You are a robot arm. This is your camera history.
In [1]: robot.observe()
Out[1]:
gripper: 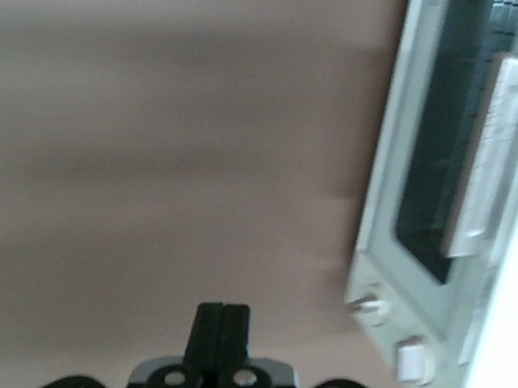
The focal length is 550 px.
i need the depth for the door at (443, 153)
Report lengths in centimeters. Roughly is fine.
Maybe 46 centimeters.

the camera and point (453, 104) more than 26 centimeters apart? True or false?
true

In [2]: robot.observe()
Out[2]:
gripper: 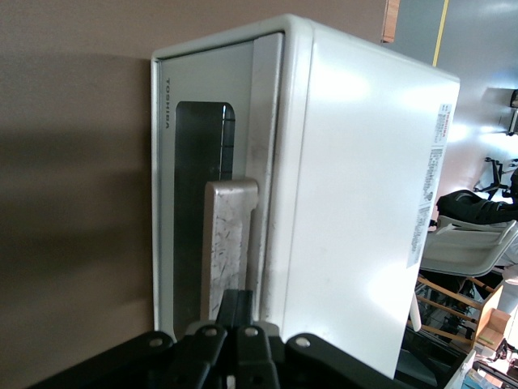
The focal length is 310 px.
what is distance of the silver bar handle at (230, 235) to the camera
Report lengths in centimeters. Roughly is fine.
Roughly 17 centimeters from the viewpoint.

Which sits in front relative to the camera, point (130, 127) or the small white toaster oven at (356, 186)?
Pretty sure it's the small white toaster oven at (356, 186).

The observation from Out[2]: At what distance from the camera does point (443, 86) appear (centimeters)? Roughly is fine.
Point (443, 86) sits about 24 centimeters away.

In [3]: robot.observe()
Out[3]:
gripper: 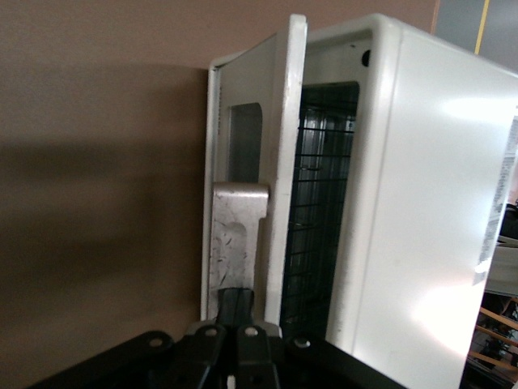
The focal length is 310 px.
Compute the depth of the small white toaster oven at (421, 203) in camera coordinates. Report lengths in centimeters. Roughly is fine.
Depth: 18 centimeters.

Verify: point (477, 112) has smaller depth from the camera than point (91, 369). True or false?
false

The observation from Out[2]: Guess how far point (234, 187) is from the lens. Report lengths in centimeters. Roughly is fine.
Close to 16 centimeters.

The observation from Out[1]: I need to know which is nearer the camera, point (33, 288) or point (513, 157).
Point (513, 157) is the nearer one.

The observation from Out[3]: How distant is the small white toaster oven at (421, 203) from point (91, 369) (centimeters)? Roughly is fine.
Looks like 18 centimeters.

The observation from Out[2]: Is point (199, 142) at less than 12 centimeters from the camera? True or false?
false

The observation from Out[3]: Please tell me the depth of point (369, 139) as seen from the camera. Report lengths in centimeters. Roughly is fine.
About 15 centimeters from the camera.

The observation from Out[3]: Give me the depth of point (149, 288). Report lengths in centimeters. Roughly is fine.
Point (149, 288) sits about 32 centimeters away.

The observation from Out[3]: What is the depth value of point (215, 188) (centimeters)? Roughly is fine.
Roughly 14 centimeters from the viewpoint.

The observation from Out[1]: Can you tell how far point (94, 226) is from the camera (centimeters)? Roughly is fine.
About 48 centimeters.

